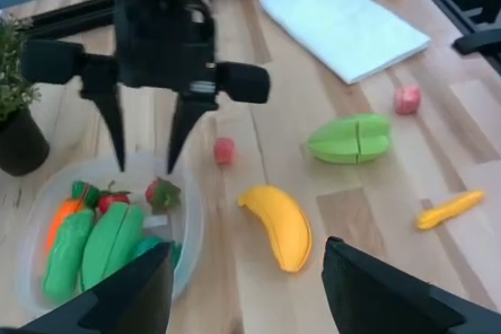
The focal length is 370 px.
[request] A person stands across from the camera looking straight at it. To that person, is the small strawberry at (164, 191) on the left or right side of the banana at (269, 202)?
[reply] Right
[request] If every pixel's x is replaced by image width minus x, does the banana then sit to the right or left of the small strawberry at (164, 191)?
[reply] Left
